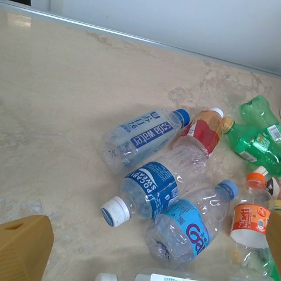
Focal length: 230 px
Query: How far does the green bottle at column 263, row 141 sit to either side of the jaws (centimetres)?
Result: Maybe 19.5 cm right.
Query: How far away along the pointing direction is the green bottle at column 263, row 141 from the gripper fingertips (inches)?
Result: 12.0 in ahead.
